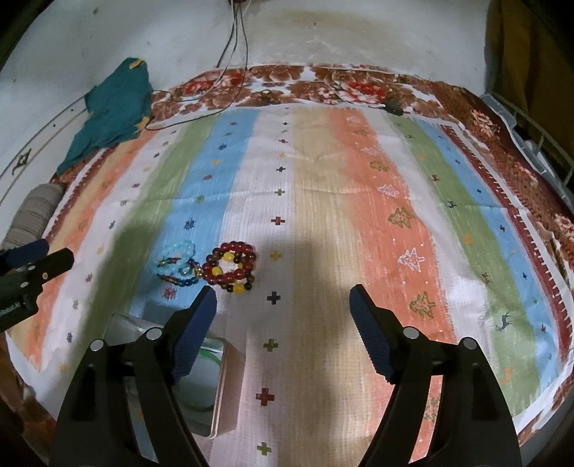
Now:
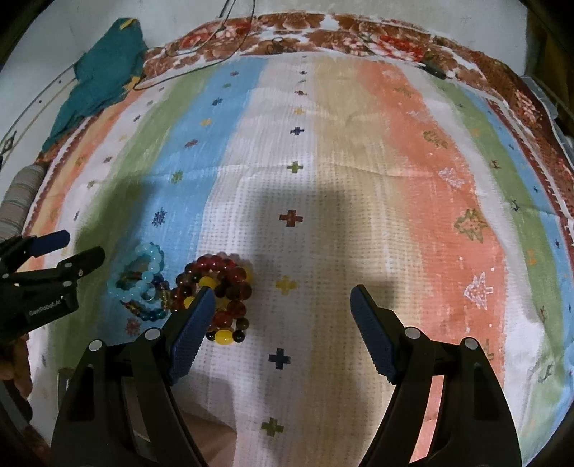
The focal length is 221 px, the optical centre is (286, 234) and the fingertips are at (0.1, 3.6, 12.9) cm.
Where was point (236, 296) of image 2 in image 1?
[247, 263]
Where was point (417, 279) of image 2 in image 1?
[358, 250]
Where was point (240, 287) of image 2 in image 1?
[248, 258]
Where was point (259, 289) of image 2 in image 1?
[260, 260]
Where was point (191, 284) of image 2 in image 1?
[217, 259]
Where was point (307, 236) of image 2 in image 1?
[288, 229]
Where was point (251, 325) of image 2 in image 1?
[255, 280]
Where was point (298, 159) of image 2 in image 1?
[282, 187]
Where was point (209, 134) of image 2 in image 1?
[219, 171]
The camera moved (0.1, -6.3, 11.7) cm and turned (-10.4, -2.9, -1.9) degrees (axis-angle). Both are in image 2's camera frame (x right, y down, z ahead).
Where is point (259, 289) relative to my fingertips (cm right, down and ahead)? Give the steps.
Same point in image 1: (260, 260)
Lens distortion: small
Corrected for the turn = (260, 260) rotated by (10.4, 2.9, 1.9) degrees = (271, 219)
Parallax in y = 219 - 289 = -70 px
Pixels from centre = 219 - 234 = -15 px
Depth = (focal length · move down - pixels from centre · move ahead) / parallax = (221 · (-6.3) - (-15) · 11.7) / (-70) = (-1392.3 - (-175.5)) / (-70) = -1216.8 / (-70) = 17.4 cm
Right of the camera = (x - centre x) · depth / focal length = (259 - 286) · 17.4 / 221 = -2.1 cm
Down from the camera = (y - centre y) · depth / focal length = (289 - 234) · 17.4 / 221 = 4.3 cm
Offset = (right, down, depth) - fingertips = (-2.1, 4.3, 17.4) - (0.1, 3.6, 12.9) = (-2.2, 0.7, 4.5) cm
Is that point where the fingertips would close? no
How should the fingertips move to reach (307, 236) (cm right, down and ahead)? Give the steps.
Same point in image 1: (288, 229)
Lens distortion: small
Corrected for the turn = (288, 229) rotated by (10.4, 2.9, 1.9) degrees = (300, 188)
Parallax in y = 188 - 236 = -48 px
Pixels from centre = 188 - 234 = -46 px
Depth = (focal length · move down - pixels from centre · move ahead) / parallax = (221 · (-6.3) - (-46) · 11.7) / (-48) = (-1392.3 - (-538.2)) / (-48) = -854.1 / (-48) = 17.8 cm
Right of the camera = (x - centre x) · depth / focal length = (307 - 286) · 17.8 / 221 = 1.7 cm
Down from the camera = (y - centre y) · depth / focal length = (236 - 234) · 17.8 / 221 = 0.2 cm
Offset = (right, down, depth) - fingertips = (1.7, 0.2, 17.8) - (0.1, 3.6, 12.9) = (1.6, -3.4, 4.9) cm
Is that point where the fingertips would close? no
